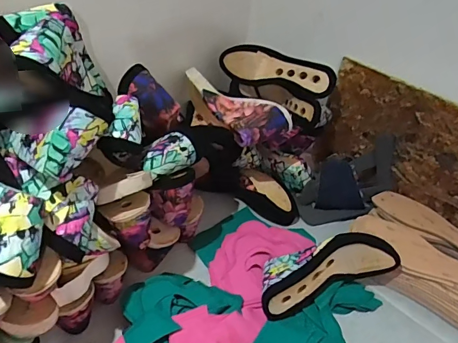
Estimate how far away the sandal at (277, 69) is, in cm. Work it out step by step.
Endpoints: (219, 56), (336, 84)
Real span ≈ 24.0 cm
Span in pixels = √((336 − 219)² + (84 − 56)²) = 120 px
Focal length ≈ 410 px
Distance from the camera = focal length × real span ÷ span in pixels = 410 × 24.0 ÷ 120 = 82.0 cm
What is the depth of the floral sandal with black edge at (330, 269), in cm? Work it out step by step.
Endpoints: (262, 306), (393, 248)
Real span ≈ 22.6 cm
Span in pixels = √((393 − 262)² + (306 − 248)²) = 143 px
Distance from the camera = focal length × real span ÷ span in pixels = 410 × 22.6 ÷ 143 = 64.8 cm
